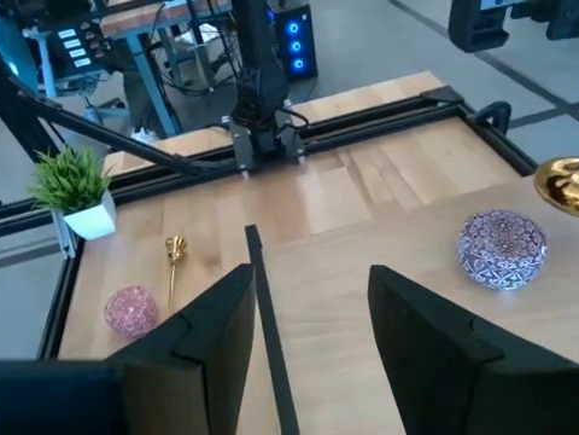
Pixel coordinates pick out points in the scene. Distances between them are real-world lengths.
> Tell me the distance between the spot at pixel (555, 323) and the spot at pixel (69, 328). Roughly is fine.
22 inches
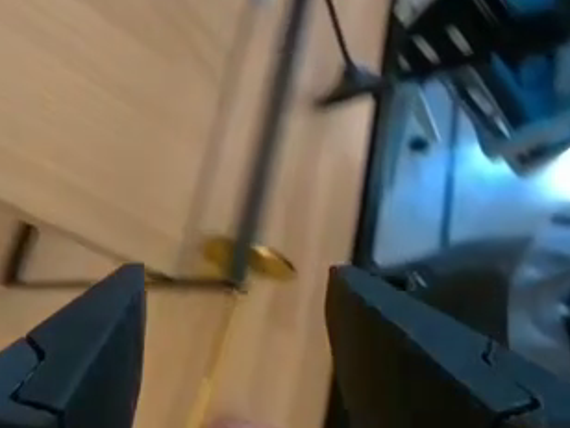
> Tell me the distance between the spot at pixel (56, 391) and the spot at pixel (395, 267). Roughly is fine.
20 inches
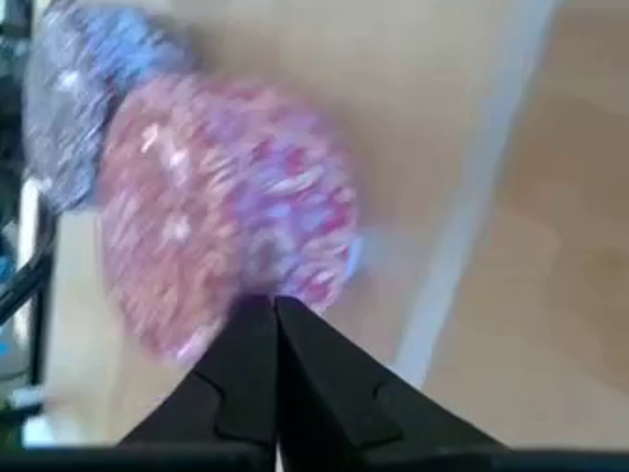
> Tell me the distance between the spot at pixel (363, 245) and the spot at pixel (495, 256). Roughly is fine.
6 inches
